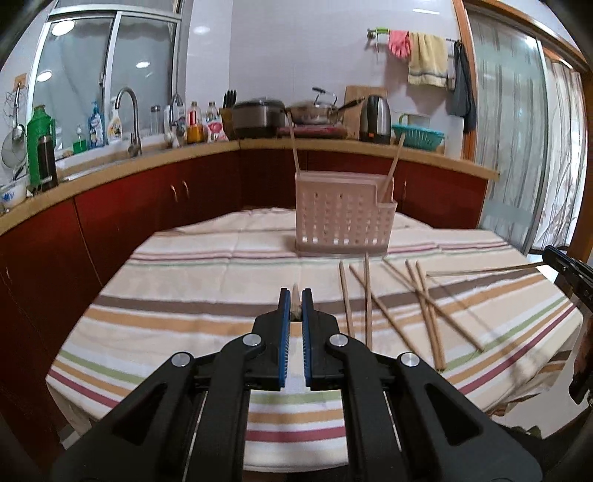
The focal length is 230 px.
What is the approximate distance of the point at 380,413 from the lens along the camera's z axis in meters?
0.041

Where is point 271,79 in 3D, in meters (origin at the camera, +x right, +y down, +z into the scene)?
(-0.182, -1.146, 1.339)

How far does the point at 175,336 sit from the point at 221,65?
190.7cm

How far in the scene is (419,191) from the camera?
753mm

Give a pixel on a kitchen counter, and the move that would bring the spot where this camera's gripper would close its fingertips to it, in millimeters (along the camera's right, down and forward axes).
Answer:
(185,152), offset (-415, -363, 608)

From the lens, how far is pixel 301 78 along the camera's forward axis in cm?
125.3

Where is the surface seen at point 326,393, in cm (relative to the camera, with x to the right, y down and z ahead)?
(3.0, 15.4, 19.1)

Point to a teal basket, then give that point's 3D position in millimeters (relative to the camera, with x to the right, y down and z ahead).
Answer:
(418, 136), at (579, -490, 892)

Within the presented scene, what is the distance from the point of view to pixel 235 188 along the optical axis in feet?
3.500

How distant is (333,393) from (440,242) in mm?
447

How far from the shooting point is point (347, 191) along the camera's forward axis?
1.201ft

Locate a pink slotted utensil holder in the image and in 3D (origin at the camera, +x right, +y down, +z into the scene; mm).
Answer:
(343, 213), at (80, -46, 385)

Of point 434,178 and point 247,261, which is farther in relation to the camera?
point 434,178

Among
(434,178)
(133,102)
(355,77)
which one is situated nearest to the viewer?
(434,178)

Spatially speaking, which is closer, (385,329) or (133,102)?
(385,329)

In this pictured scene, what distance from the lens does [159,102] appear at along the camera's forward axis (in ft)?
3.793

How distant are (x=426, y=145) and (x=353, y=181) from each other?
2.790 ft

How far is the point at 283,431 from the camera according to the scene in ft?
0.498

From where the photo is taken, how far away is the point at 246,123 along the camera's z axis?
107.5 centimetres

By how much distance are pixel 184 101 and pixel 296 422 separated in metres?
1.690
